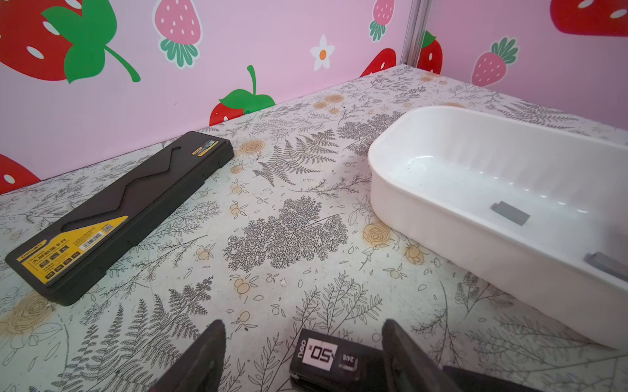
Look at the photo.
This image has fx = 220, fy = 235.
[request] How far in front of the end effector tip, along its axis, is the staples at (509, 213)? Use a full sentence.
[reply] The axial distance from the jaws to the staples at (509, 213) is 13.4 cm.
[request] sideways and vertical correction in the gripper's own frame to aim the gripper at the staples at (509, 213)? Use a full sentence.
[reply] It's 21.3 cm to the right and 2.0 cm down in the gripper's frame.
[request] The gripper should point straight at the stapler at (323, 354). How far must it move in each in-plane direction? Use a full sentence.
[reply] The end effector points straight at the stapler at (323, 354) after shifting 1.2 cm to the right and 4.8 cm down.
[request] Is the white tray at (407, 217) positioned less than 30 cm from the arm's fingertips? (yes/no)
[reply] yes
